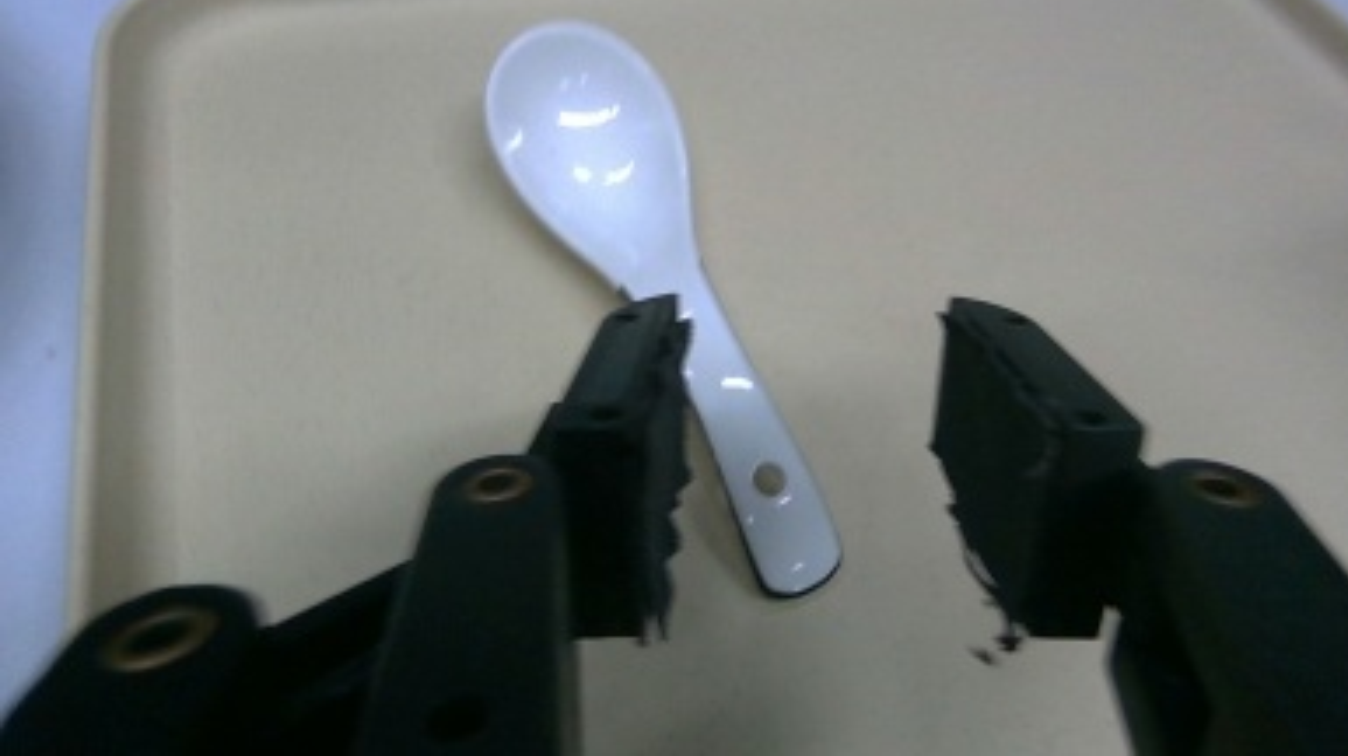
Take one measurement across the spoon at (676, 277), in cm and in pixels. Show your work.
Actual span ≈ 13.3 cm
Opposite edges: (523, 32), (839, 537)
Span in the image = √((839 − 523)² + (537 − 32)²) = 596 px
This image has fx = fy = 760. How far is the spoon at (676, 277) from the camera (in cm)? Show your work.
Distance = focal length × actual span ÷ span in the image = 760 × 13.3 ÷ 596 = 17.0 cm
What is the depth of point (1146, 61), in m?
0.26
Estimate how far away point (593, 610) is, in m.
0.08
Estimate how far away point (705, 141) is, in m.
0.20
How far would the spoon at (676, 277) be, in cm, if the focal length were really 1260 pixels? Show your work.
Distance = focal length × actual span ÷ span in the image = 1260 × 13.3 ÷ 596 = 28.1 cm
